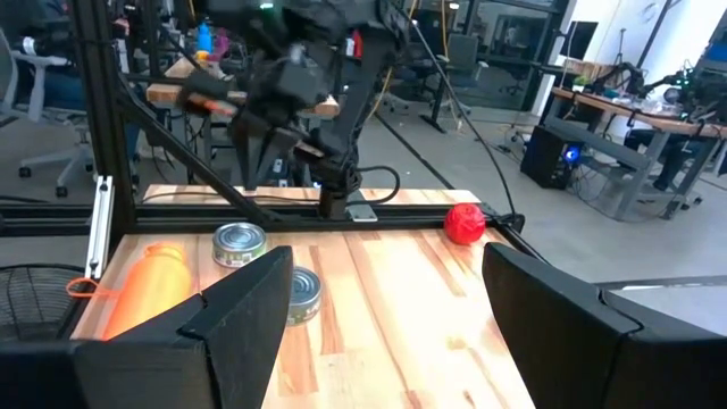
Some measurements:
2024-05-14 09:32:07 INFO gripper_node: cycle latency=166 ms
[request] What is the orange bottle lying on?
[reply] The wooden tabletop
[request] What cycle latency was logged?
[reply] The logged cycle latency was 166 ms.
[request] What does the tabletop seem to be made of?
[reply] The tabletop seems to be made of wood.
[request] For a two-finger grasp, how wide is the red fruit at pixel <462, 223> (cm)? Reply in plain English.
[reply] My estimate is 7.7 cm.
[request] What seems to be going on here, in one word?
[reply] Robotics
